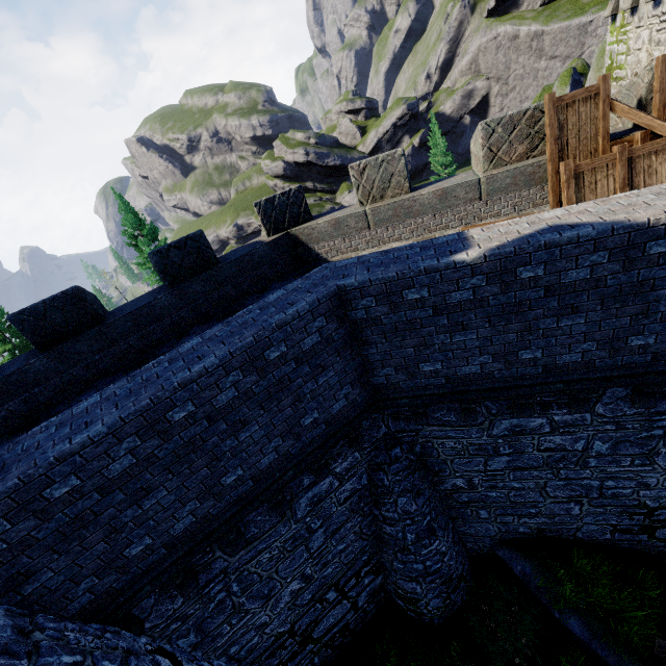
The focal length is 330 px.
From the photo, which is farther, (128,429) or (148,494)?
(148,494)

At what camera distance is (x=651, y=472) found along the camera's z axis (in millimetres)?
7250

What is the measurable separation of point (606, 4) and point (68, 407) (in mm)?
69364

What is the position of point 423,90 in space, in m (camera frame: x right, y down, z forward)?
(18.01, -48.62, 66.62)

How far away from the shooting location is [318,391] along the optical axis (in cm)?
573

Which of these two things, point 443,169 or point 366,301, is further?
point 443,169

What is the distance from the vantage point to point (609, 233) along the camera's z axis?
13.9 ft

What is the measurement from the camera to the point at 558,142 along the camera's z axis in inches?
270

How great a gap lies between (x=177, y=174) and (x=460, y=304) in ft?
294

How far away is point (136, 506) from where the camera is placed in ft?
15.0

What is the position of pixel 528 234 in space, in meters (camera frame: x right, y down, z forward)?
(2.70, -1.36, 4.61)

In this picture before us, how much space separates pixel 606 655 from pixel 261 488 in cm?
970

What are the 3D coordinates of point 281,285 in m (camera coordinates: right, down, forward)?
(-1.36, -1.25, 8.81)

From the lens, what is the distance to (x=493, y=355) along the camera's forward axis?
5.57m

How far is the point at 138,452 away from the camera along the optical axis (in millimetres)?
4355

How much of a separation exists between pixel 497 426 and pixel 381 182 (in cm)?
631

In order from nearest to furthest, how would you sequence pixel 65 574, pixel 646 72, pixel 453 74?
pixel 65 574, pixel 646 72, pixel 453 74

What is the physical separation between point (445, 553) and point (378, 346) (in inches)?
264

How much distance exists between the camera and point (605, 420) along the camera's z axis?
21.7 feet

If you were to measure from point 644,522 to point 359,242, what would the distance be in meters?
10.1

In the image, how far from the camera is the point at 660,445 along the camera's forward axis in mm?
6766

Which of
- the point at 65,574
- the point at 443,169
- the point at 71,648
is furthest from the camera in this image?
the point at 443,169
